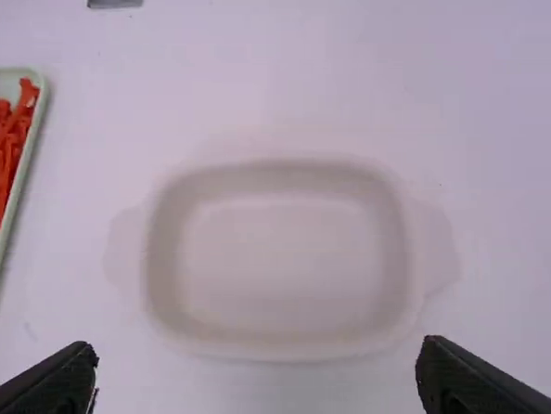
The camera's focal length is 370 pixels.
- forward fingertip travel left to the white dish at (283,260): 6.7 inches
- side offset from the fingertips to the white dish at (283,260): 0.8 inches to the right
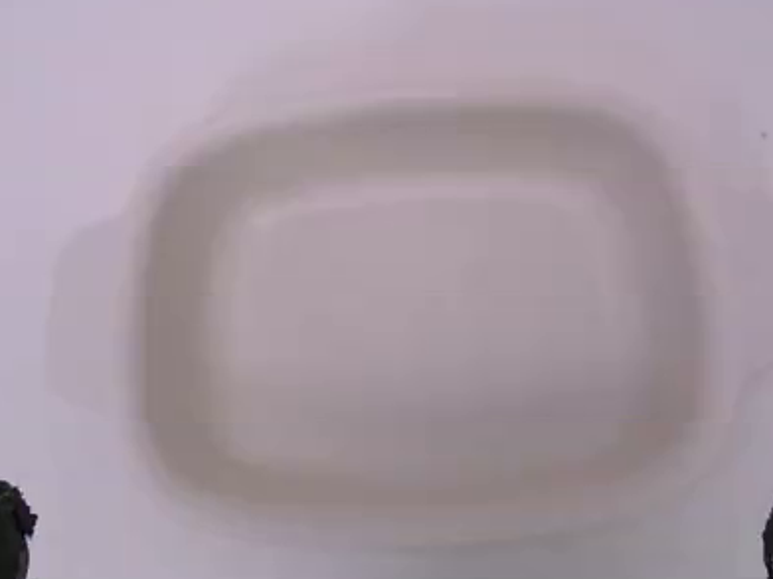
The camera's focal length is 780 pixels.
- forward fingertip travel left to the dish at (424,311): 6.7 inches
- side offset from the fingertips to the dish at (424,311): 0.3 inches to the right
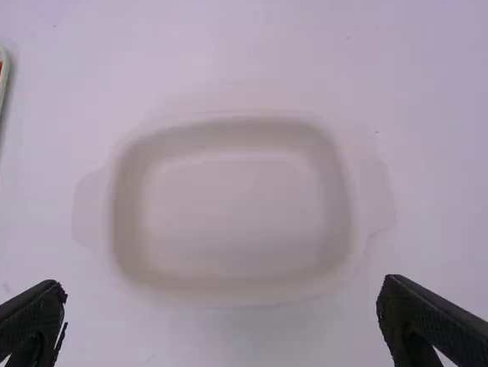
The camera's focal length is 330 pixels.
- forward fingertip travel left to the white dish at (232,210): 6.6 inches
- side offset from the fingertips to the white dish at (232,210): 0.3 inches to the right
